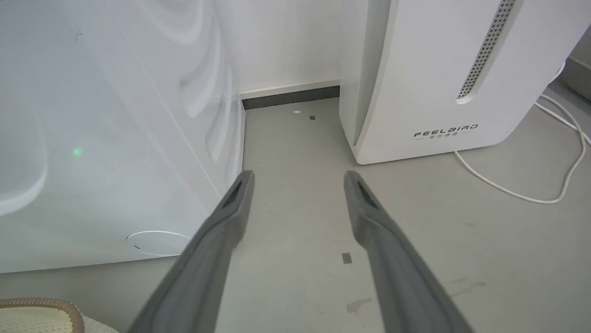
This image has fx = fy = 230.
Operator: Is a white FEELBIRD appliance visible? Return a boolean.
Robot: True
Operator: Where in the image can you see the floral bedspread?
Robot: I can't find the floral bedspread in this picture.
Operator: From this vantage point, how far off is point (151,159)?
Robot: Around 24.8 cm
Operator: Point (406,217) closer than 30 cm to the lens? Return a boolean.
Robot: False
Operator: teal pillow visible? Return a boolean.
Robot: False
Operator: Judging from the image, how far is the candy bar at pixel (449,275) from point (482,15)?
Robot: I don't see the candy bar anywhere in the frame.
